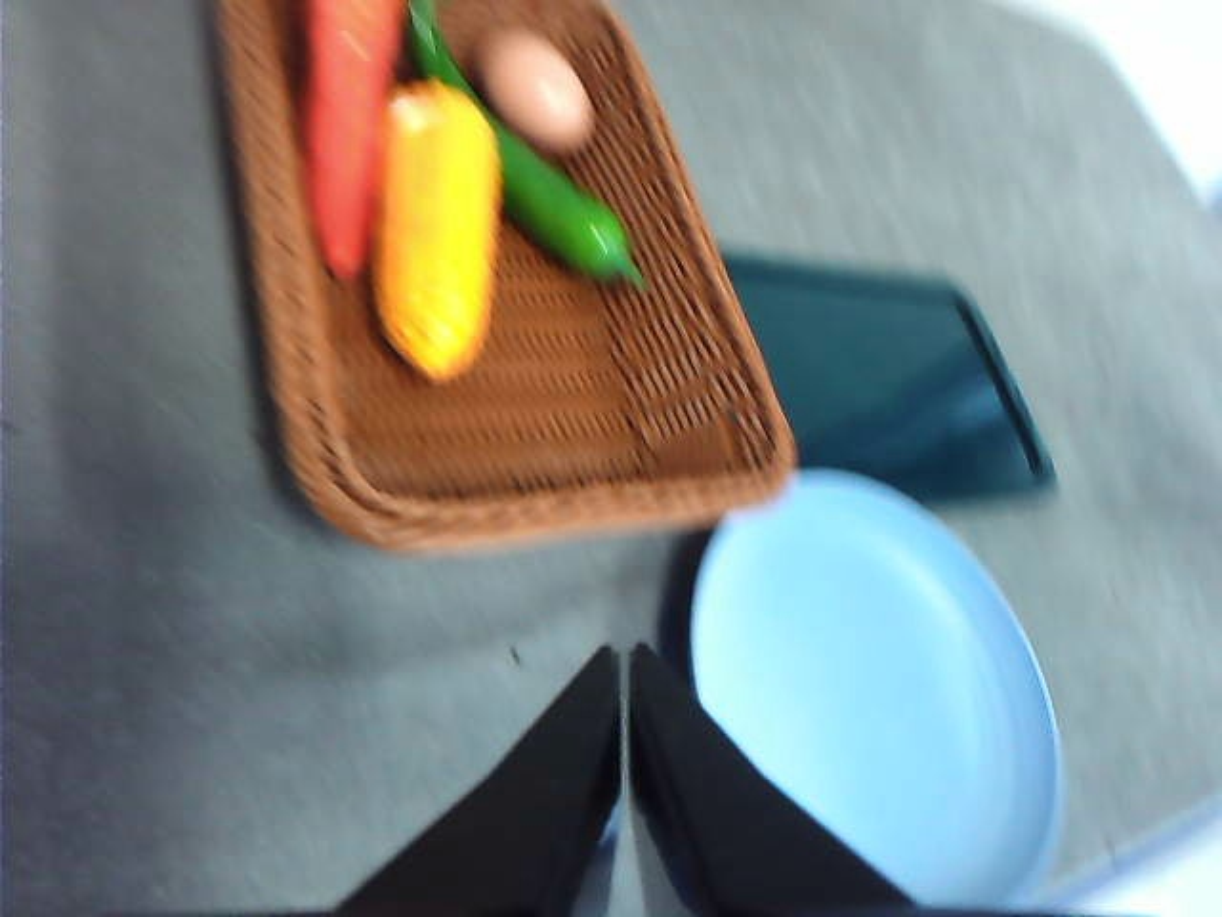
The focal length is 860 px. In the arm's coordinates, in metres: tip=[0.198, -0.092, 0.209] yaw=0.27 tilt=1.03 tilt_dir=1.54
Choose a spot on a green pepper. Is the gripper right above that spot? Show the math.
Green pepper: at (558, 214)
Going straight down, the gripper lands at: (351, 884)
Offset right in the picture ≈ 0.035 m
Offset up in the picture ≈ 0.267 m
Picture right, in the arm's axes = (cos(yaw), sin(yaw)) = (cos(0.27), sin(0.27)) = (0.964, 0.267)
Picture up, in the arm's axes = (-sin(yaw), cos(yaw)) = (-0.267, 0.964)
Move = offset right * picture right + offset up * picture up = 0.035 * (0.964, 0.267) + 0.267 * (-0.267, 0.964) = (-0.038, 0.267) m
New position = tip + move = (0.198, -0.092) + (-0.038, 0.267) = (0.160, 0.175) m
Distance to move = sqrt((-0.038)^2 + 0.267^2) = 0.270 m
Lined up (within 0.02 m)? 0.270 >= 0.02, so no
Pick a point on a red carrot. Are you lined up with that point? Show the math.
Red carrot: at (354, 33)
Going straight down, the gripper lands at: (351, 884)
Offset right in the picture ≈ -0.066 m
Offset up in the picture ≈ 0.296 m
Picture right, in the arm's axes = (cos(yaw), sin(yaw)) = (cos(0.27), sin(0.27)) = (0.964, 0.267)
Picture up, in the arm's axes = (-sin(yaw), cos(yaw)) = (-0.267, 0.964)
Move = offset right * picture right + offset up * picture up = -0.066 * (0.964, 0.267) + 0.296 * (-0.267, 0.964) = (-0.143, 0.268) m
New position = tip + move = (0.198, -0.092) + (-0.143, 0.268) = (0.055, 0.176) m
Distance to move = sqrt((-0.143)^2 + 0.268^2) = 0.304 m
Lined up (within 0.02 m)? 0.304 >= 0.02, so no
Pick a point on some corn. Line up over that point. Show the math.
Corn: at (440, 220)
Going straight down, the gripper lands at: (351, 884)
Offset right in the picture ≈ -0.019 m, after correcting for the viewing angle (in raw pixels, the point is right of the landing spot)
Offset up in the picture ≈ 0.217 m
Picture right, in the arm's axes = (cos(yaw), sin(yaw)) = (cos(0.27), sin(0.27)) = (0.964, 0.267)
Picture up, in the arm's axes = (-sin(yaw), cos(yaw)) = (-0.267, 0.964)
Move = offset right * picture right + offset up * picture up = -0.019 * (0.964, 0.267) + 0.217 * (-0.267, 0.964) = (-0.076, 0.204) m
New position = tip + move = (0.198, -0.092) + (-0.076, 0.204) = (0.122, 0.112) m
Distance to move = sqrt((-0.076)^2 + 0.204^2) = 0.218 m
Lined up already (within 0.02 m)? 0.218 >= 0.02, so no
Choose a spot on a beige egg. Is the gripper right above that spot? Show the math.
Beige egg: at (531, 86)
Going straight down, the gripper lands at: (351, 884)
Offset right in the picture ≈ 0.013 m
Offset up in the picture ≈ 0.337 m
Picture right, in the arm's axes = (cos(yaw), sin(yaw)) = (cos(0.27), sin(0.27)) = (0.964, 0.267)
Picture up, in the arm's axes = (-sin(yaw), cos(yaw)) = (-0.267, 0.964)
Move = offset right * picture right + offset up * picture up = 0.013 * (0.964, 0.267) + 0.337 * (-0.267, 0.964) = (-0.077, 0.328) m
New position = tip + move = (0.198, -0.092) + (-0.077, 0.328) = (0.121, 0.236) m
Distance to move = sqrt((-0.077)^2 + 0.328^2) = 0.337 m
Lined up (within 0.02 m)? 0.337 >= 0.02, so no
